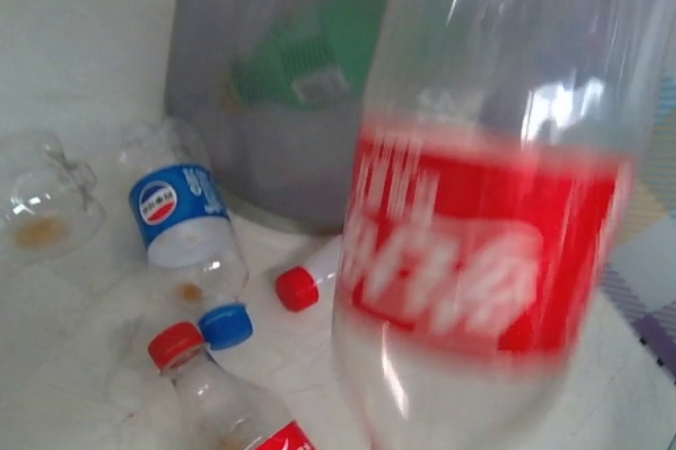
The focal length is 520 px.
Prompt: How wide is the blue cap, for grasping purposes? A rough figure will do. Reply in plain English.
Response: In reality, the blue cap is 3 cm wide.

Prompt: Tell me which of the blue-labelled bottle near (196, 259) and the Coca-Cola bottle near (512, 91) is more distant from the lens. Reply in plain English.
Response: Checking the blue-labelled bottle near (196, 259) against the Coca-Cola bottle near (512, 91), the farther from the camera turns out to be the blue-labelled bottle.

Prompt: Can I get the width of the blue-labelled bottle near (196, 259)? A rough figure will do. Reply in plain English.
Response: The span of the blue-labelled bottle near (196, 259) from edge to edge is 5 cm.

